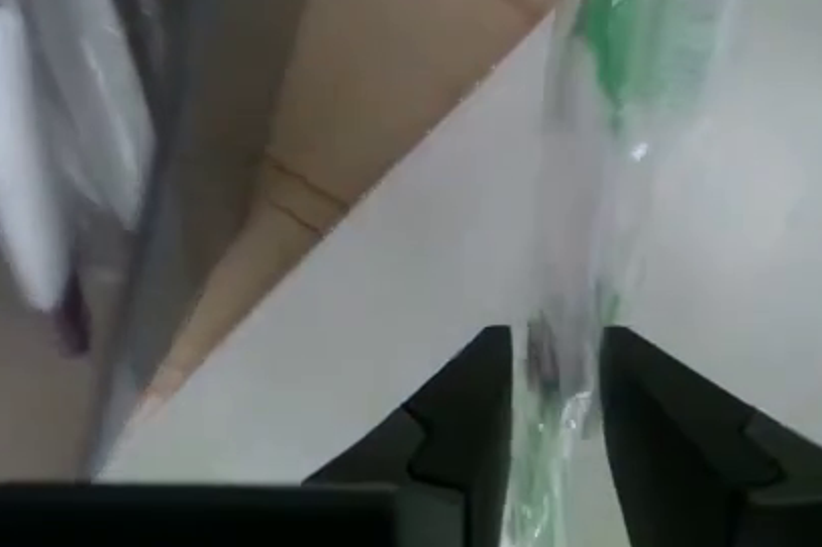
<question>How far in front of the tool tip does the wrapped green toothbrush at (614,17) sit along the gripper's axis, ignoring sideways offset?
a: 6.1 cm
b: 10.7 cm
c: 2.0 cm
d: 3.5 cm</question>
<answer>a</answer>
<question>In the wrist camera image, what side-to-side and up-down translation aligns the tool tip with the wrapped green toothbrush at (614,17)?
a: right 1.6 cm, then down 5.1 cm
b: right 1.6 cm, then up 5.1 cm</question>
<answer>b</answer>
